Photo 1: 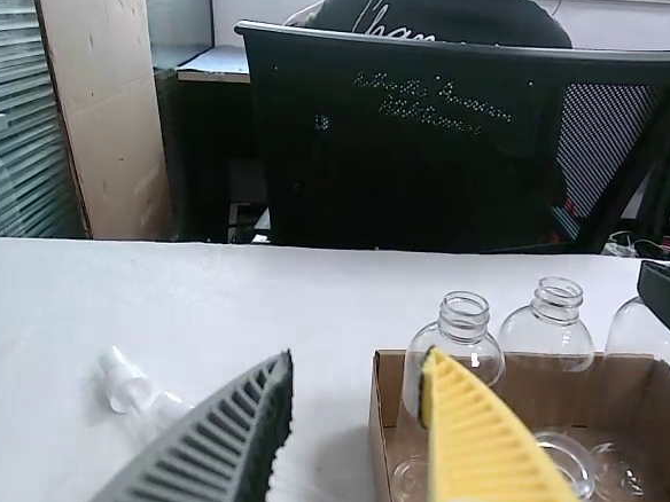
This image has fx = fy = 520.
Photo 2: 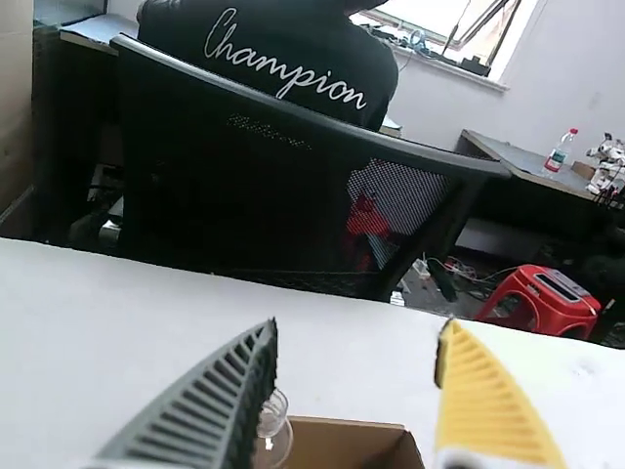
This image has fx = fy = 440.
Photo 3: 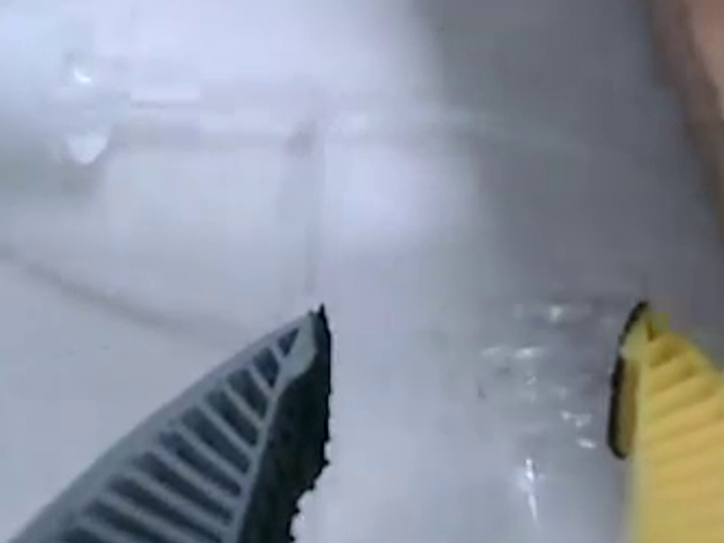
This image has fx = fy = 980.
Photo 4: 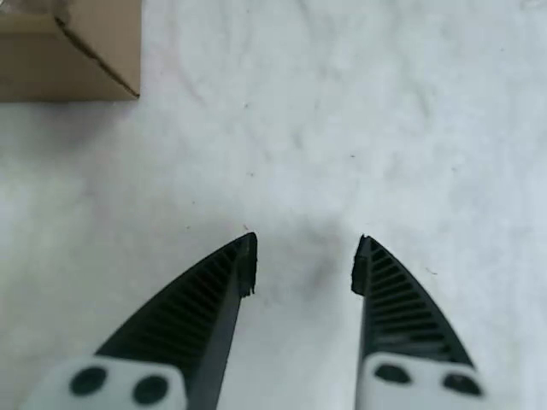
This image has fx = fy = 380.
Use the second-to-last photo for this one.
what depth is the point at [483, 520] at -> approx. 16.4 cm
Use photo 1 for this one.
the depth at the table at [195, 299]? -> approx. 49.4 cm
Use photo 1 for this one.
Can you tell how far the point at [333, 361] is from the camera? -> approx. 42.3 cm
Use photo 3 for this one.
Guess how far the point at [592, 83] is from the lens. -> approx. 14.8 cm
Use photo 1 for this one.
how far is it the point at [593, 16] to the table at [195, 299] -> approx. 218.0 cm
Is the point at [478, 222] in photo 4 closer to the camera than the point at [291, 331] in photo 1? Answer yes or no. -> yes
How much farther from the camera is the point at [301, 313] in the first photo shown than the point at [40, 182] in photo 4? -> 32.6 cm
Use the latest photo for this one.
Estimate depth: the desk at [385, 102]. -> approx. 14.9 cm
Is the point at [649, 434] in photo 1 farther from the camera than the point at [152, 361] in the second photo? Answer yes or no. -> no
